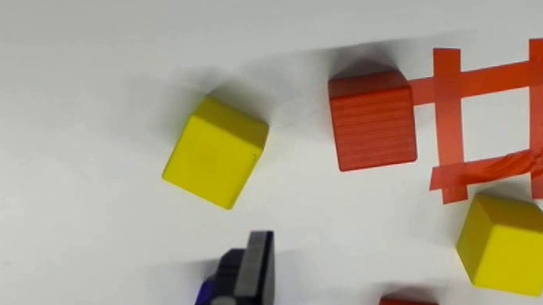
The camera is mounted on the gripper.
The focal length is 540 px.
Operator: Which object lies further away from the lens, the point at (187, 281) or the lattice @ (449, 117)?
A: the lattice @ (449, 117)
B: the point at (187, 281)
Robot: B
Operator: Which object lies further away from the lens, the orange cube @ (376, 129) or the point at (56, 64)?
A: the orange cube @ (376, 129)
B: the point at (56, 64)
Robot: B
Operator: Which object lies further away from the lens, the yellow cube @ (216, 156) or the desk @ (45, 152)?
A: the yellow cube
B: the desk
Robot: B
